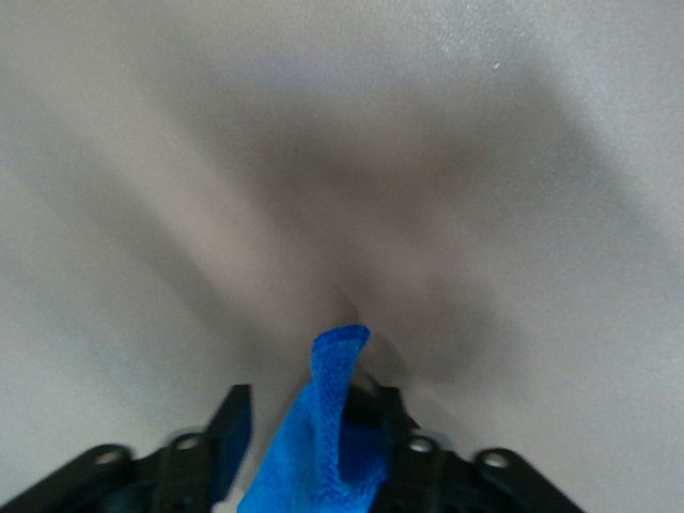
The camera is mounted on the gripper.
Prompt: What distance separates the spot at column 145, row 304 from the camera?
Response: Looking through the camera, the spot at column 145, row 304 is about 182 mm away.

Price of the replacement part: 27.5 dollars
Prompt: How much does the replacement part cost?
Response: 27.5 dollars

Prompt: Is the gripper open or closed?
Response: The gripper looks at least partly open, with a gap between its two fingers.

Prompt: Give me the depth of the blue towel located at column 322, row 429.
Response: In camera coordinates, the blue towel located at column 322, row 429 has a depth of 136 mm.

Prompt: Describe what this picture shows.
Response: A robot gripper with black fingers is above a pale, smooth surface, with a piece of blue cloth between the fingers.

Prompt: Find the real distance, not the image one, between the spot at column 644, row 421 and the blue towel located at column 322, row 429.
Response: Going straight from the spot at column 644, row 421 to the blue towel located at column 322, row 429 covers 122 mm.

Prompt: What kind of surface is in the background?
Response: It is a plain, light grey or whitish surface with soft shadows on it.

Prompt: depth of the spot at column 644, row 421
Response: The spot at column 644, row 421 sits 155 mm from the camera.

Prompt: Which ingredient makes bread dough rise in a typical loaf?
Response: Yeast

